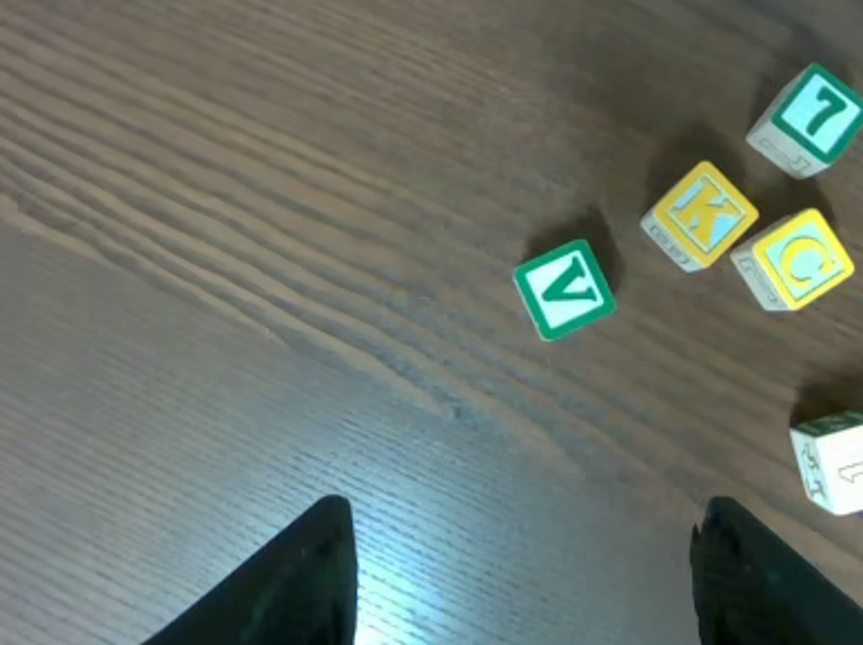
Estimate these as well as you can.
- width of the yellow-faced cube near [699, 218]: 34 mm.
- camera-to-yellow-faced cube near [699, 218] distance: 271 mm.
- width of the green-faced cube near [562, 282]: 30 mm.
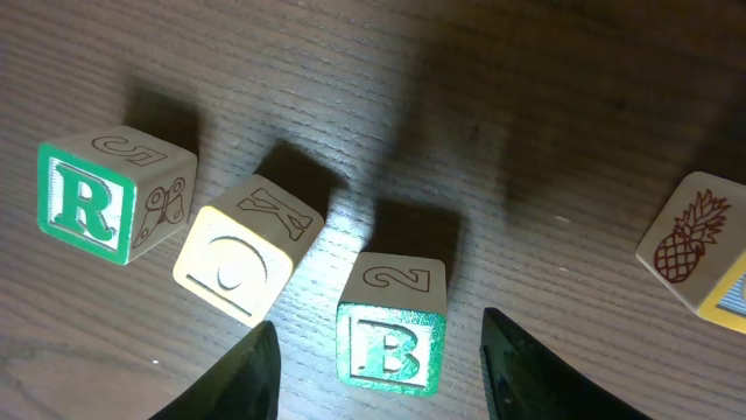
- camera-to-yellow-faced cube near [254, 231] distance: 101 mm.
